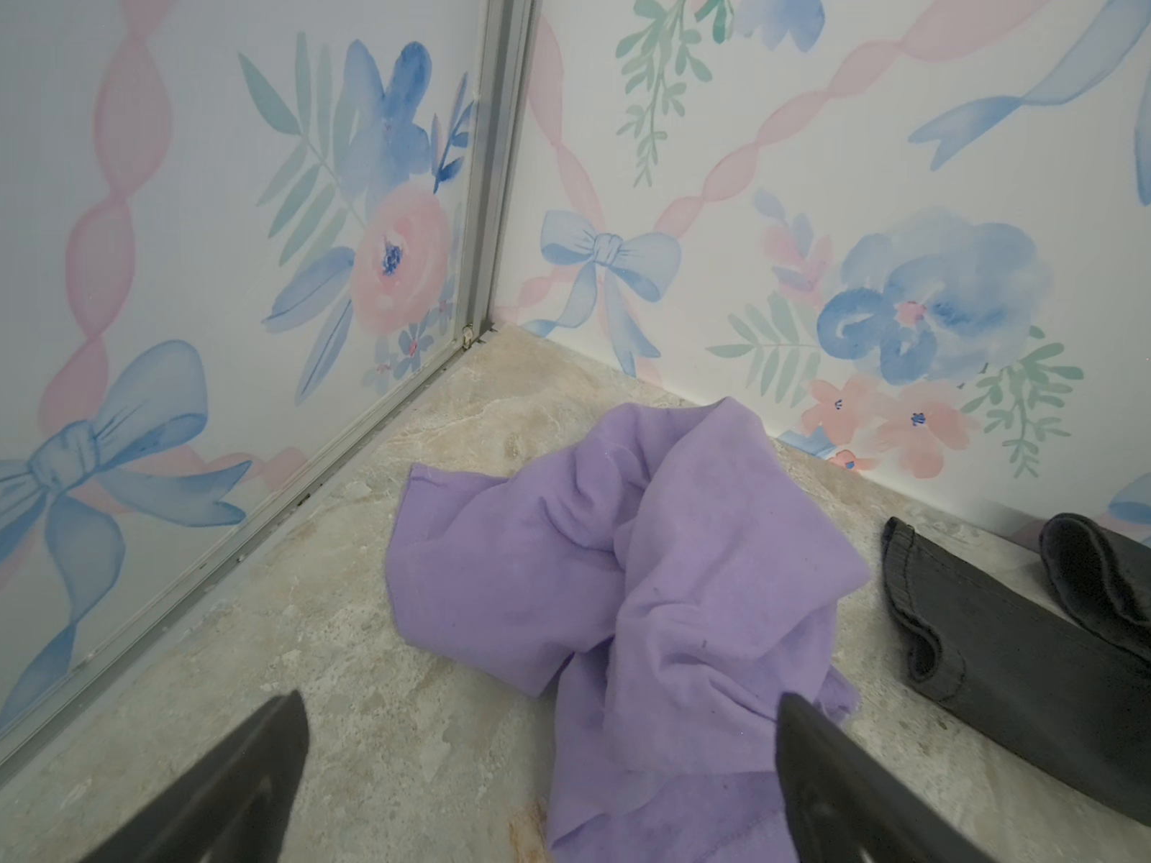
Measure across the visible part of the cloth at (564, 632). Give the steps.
True size: about 22.3 cm
Opposite edges: (404, 635), (835, 628)
Apparent size = sqrt((835 - 404)^2 + (635 - 628)^2) = 431 px
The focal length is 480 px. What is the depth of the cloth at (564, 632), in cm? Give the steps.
Distance = focal length * true size / apparent size = 480 * 22.3 / 431 = 24.8 cm
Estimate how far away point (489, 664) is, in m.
0.249
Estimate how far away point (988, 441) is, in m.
0.443
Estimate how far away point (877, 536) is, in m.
0.412
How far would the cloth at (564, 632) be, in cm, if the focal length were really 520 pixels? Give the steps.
Distance = focal length * true size / apparent size = 520 * 22.3 / 431 = 26.9 cm
